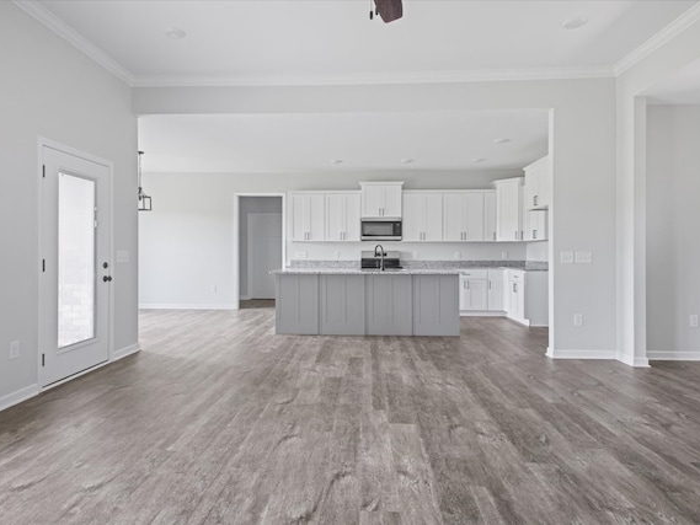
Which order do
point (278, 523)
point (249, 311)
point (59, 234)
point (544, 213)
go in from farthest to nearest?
point (249, 311), point (544, 213), point (59, 234), point (278, 523)

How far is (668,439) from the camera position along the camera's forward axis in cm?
254

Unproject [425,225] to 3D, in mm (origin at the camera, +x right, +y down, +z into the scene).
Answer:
(1421, -699, 8185)

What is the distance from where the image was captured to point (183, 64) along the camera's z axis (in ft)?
14.2

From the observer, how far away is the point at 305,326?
5.84 m

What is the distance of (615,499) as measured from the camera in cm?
191

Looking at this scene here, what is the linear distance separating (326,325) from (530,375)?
9.01 feet

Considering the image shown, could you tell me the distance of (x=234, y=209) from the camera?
8474 mm

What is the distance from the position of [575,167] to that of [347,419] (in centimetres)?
352

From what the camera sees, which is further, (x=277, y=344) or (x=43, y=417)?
(x=277, y=344)

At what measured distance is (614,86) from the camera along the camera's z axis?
4471 mm

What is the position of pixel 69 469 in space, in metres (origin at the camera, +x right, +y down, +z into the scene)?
(-1.41, 1.04, 2.13)

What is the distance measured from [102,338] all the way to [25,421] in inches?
57.8

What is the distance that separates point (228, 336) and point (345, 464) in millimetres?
3851

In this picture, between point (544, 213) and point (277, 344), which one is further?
point (544, 213)

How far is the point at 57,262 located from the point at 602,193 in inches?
203

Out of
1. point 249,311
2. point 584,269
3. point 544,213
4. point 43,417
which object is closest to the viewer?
point 43,417

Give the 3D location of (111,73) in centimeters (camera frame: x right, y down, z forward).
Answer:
(-242, -192, 430)

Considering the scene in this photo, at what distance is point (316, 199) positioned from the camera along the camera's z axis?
827 cm

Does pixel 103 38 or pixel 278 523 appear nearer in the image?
pixel 278 523

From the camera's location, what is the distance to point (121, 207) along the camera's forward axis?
14.7ft

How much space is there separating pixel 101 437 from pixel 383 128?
442cm

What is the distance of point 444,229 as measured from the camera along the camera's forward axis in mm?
8176
